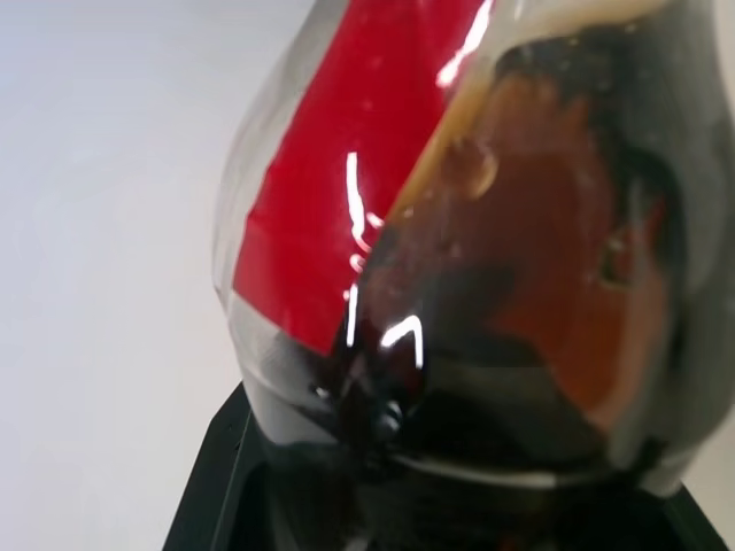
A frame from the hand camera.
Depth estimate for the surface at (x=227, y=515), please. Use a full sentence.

The surface at (x=227, y=515) lies at roughly 0.058 meters from the camera.

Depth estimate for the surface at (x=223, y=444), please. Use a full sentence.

The surface at (x=223, y=444) lies at roughly 0.068 meters from the camera.

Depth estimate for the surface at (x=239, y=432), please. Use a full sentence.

The surface at (x=239, y=432) lies at roughly 0.069 meters from the camera.

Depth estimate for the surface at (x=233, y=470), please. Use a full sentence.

The surface at (x=233, y=470) lies at roughly 0.064 meters from the camera.

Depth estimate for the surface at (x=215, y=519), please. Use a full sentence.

The surface at (x=215, y=519) lies at roughly 0.058 meters from the camera.

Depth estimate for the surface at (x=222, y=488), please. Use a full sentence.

The surface at (x=222, y=488) lies at roughly 0.061 meters from the camera.

